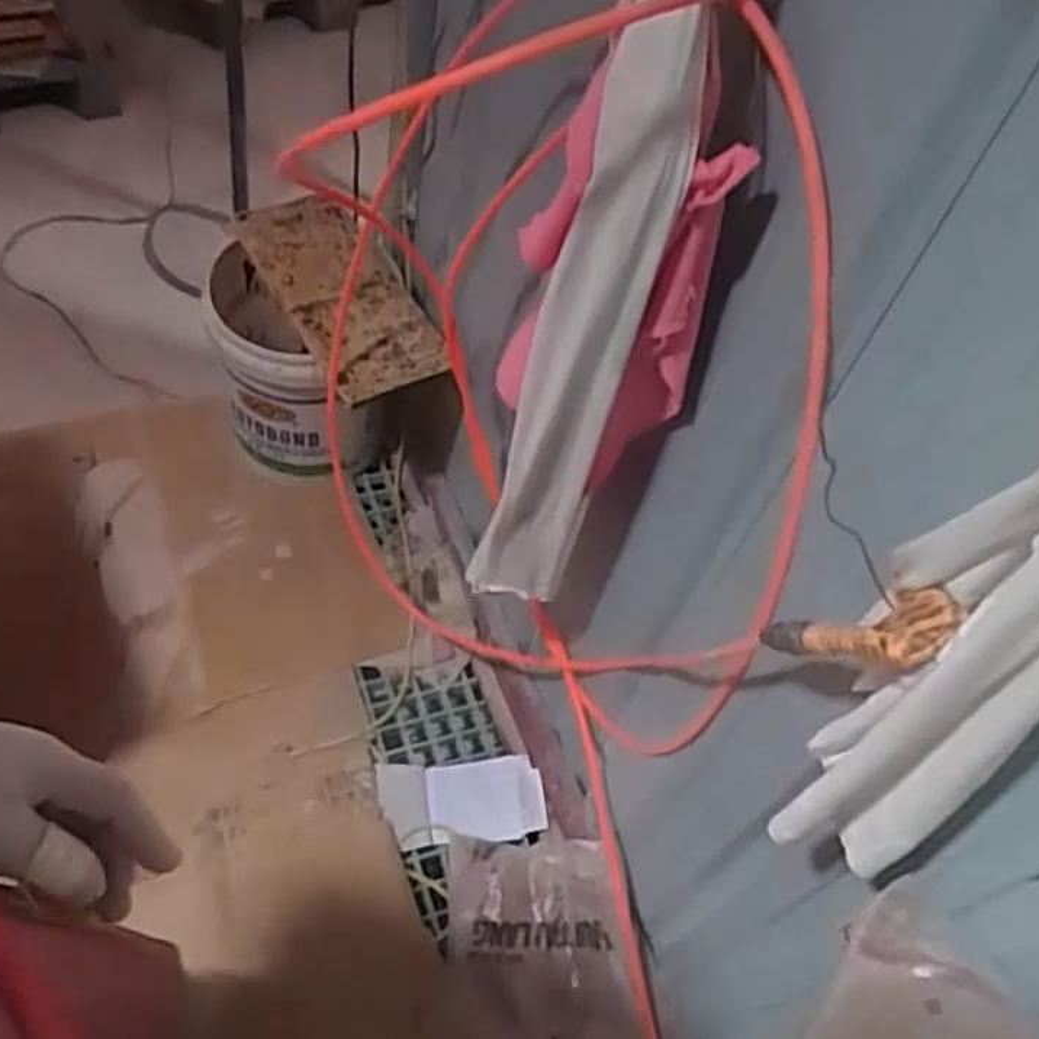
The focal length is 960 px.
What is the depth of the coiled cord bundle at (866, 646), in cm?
63.6
